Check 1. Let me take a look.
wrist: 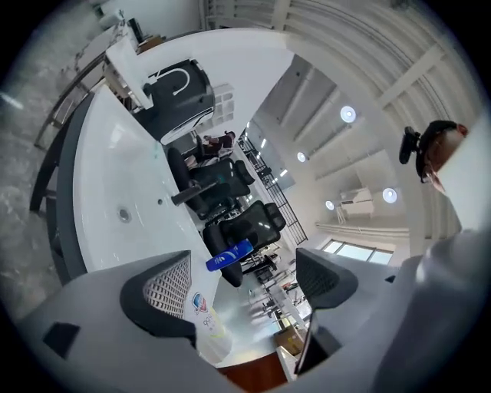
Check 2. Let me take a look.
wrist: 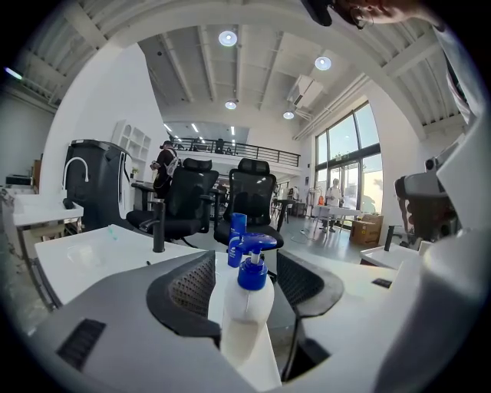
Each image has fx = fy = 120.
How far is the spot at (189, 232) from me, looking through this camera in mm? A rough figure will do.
629 mm.

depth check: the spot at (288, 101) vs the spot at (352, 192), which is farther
The spot at (288, 101).

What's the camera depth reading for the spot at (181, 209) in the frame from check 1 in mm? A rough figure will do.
436 mm.

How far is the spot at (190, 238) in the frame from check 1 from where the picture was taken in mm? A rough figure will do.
394 mm.

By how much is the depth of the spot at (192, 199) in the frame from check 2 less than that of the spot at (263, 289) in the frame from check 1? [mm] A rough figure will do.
3043 mm.

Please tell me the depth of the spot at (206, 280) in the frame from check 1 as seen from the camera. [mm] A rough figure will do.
328 mm.

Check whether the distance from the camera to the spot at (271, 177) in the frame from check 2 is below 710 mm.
No.

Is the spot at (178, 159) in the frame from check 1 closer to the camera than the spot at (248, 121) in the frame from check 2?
Yes.

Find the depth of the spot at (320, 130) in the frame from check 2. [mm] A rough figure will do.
4897 mm.

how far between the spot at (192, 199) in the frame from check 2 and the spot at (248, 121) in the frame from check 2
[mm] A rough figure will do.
6684 mm.

